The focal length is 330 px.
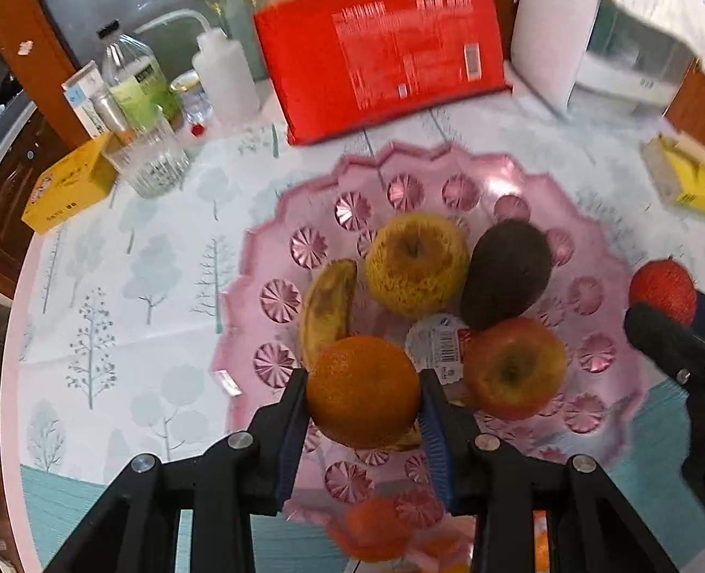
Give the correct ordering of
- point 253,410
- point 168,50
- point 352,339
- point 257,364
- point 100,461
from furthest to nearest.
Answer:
point 168,50 → point 100,461 → point 257,364 → point 253,410 → point 352,339

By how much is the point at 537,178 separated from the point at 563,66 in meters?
0.22

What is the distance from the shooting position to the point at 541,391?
0.527 ft

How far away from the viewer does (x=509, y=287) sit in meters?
0.19

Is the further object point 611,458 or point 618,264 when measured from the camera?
point 618,264

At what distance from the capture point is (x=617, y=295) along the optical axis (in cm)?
17.7

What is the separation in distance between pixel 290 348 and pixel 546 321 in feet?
0.61

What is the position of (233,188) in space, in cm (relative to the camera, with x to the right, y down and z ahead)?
(-12.5, -10.3, 32.3)

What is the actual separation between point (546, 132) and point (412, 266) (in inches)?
11.90

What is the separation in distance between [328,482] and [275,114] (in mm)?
400

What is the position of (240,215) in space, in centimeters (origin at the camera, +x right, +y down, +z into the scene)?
(-10.9, -6.9, 30.7)

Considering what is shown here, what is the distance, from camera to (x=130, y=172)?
11.41 inches

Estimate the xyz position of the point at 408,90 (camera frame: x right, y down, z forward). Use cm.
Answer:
(5.8, -20.6, 30.3)

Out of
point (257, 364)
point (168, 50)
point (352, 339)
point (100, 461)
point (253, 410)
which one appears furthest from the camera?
point (168, 50)

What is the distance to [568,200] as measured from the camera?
0.675 ft

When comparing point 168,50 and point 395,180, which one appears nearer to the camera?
point 395,180

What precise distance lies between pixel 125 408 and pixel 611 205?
1.755 feet

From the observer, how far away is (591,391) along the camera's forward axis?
6.70 inches

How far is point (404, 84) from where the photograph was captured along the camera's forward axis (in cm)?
29.7

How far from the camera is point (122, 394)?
0.787 feet

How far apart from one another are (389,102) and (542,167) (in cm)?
17.9

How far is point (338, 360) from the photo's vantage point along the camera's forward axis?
0.335 ft

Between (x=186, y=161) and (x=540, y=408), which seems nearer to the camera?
(x=540, y=408)
